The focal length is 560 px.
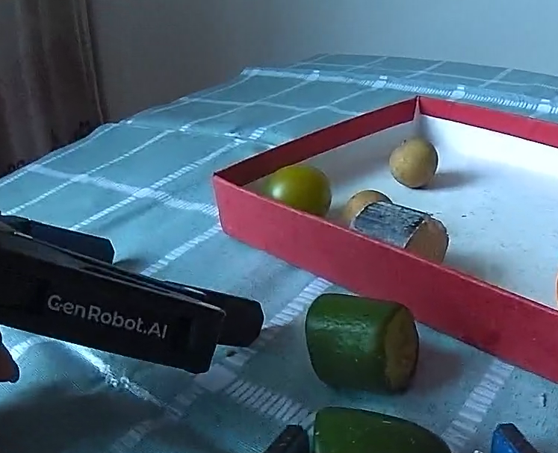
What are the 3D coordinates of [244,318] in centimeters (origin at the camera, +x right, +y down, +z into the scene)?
(-1.3, 3.4, 20.9)

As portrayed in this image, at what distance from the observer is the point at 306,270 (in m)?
0.26

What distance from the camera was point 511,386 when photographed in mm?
178

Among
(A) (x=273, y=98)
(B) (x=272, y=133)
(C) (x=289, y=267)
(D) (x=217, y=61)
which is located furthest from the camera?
(D) (x=217, y=61)

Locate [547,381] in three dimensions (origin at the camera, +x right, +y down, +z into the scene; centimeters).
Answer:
(9.4, 5.4, 17.5)

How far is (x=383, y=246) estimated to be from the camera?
20.8cm

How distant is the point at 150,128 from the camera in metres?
0.53

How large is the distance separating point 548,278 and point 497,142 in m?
0.15

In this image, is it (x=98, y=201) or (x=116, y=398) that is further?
(x=98, y=201)

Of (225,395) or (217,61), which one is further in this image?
(217,61)

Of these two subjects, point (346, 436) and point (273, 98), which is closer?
point (346, 436)

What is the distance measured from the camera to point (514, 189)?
0.31 metres

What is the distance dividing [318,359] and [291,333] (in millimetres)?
42

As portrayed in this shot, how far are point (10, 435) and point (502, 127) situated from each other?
335 millimetres

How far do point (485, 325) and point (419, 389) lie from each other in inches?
1.29

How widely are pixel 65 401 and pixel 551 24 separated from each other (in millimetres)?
857

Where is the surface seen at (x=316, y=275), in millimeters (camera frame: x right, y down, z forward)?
(17, 22, 257)

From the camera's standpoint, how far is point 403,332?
178mm

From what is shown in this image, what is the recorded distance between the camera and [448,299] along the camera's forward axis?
0.19 meters

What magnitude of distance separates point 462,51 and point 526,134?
0.58 meters

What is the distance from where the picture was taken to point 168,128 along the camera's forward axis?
51.7cm

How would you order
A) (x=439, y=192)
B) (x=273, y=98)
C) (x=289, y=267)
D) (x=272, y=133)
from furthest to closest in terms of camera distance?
(x=273, y=98)
(x=272, y=133)
(x=439, y=192)
(x=289, y=267)

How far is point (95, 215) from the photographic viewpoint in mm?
361
